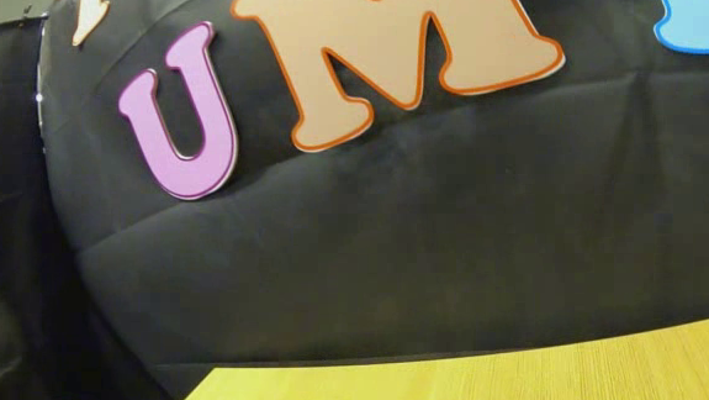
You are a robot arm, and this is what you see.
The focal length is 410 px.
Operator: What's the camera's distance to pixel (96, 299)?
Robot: about 927 millimeters
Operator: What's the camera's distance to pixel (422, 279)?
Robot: about 527 millimeters
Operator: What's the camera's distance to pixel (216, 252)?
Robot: about 677 millimeters
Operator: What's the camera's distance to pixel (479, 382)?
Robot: about 405 millimeters
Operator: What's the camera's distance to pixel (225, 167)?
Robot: about 625 millimeters
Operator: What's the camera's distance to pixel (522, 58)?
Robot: about 413 millimeters
